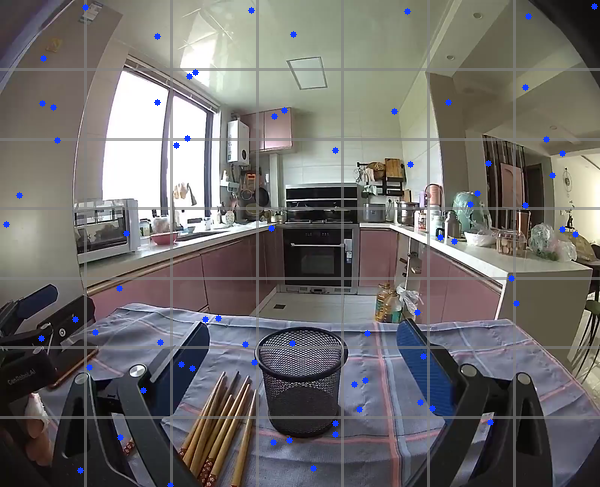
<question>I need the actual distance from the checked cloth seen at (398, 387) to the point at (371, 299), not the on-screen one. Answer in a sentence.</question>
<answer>The real-world distance between the checked cloth seen at (398, 387) and the point at (371, 299) is approximately 2.20 meters.</answer>
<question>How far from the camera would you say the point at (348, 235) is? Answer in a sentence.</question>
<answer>Seen from the camera, the point at (348, 235) lies at a depth of 2.37 meters.</answer>
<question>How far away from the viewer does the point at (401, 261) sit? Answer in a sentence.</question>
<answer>The camera sees the point at (401, 261) at a depth of 1.98 meters.</answer>
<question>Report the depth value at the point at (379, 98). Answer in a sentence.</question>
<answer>The point at (379, 98) lies at roughly 2.06 meters from the camera.</answer>
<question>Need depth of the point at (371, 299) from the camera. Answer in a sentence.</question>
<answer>The distance from the camera to the point at (371, 299) is 2.35 meters.</answer>
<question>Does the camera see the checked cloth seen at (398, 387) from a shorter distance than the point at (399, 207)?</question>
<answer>Yes.</answer>
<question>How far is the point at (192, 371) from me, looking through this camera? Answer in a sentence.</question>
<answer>The camera sees the point at (192, 371) at a depth of 0.08 meters.</answer>
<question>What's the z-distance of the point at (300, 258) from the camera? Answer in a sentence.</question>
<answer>The camera sees the point at (300, 258) at a depth of 2.54 meters.</answer>
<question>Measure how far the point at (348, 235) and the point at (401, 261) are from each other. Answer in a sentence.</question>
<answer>distance from the point at (348, 235) to the point at (401, 261) is roughly 0.64 meters</answer>
